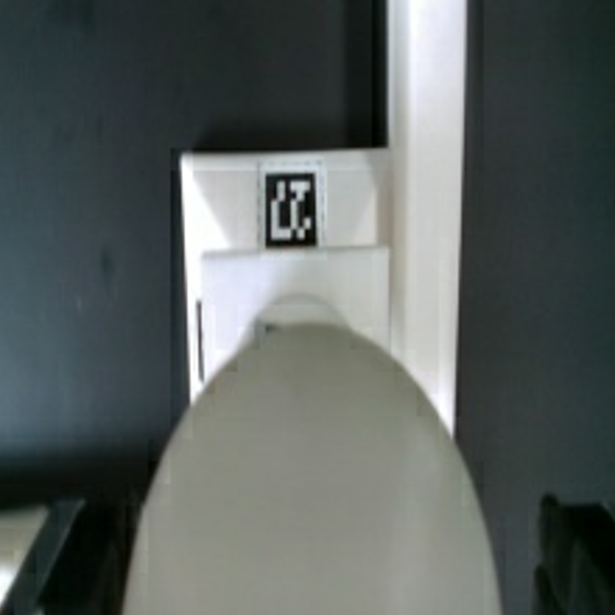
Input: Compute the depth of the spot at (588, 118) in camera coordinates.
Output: 198 mm
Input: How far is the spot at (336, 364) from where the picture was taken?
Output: 75 mm
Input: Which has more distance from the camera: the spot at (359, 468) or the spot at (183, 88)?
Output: the spot at (183, 88)
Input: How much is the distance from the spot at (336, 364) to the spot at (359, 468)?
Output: 10 mm
